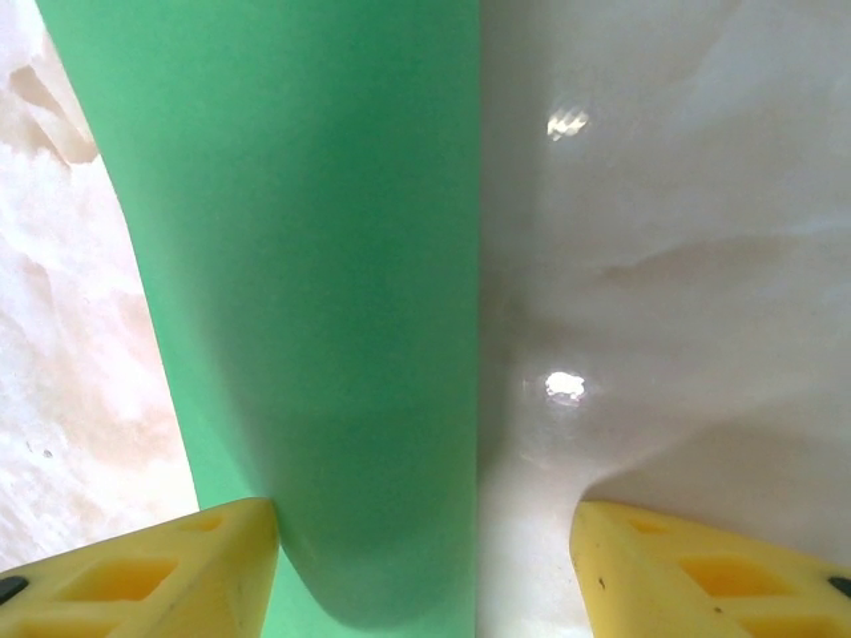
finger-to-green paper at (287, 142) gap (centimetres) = 6.7
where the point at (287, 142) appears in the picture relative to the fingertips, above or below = above
